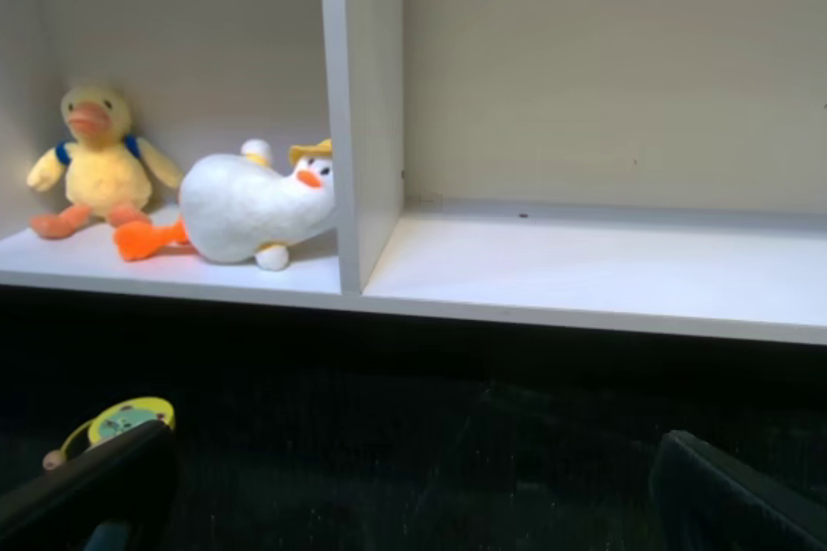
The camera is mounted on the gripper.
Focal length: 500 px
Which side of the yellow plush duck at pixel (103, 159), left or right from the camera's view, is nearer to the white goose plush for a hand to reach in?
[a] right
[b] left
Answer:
[a] right
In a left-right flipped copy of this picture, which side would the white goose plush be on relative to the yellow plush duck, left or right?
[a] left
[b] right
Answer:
[a] left
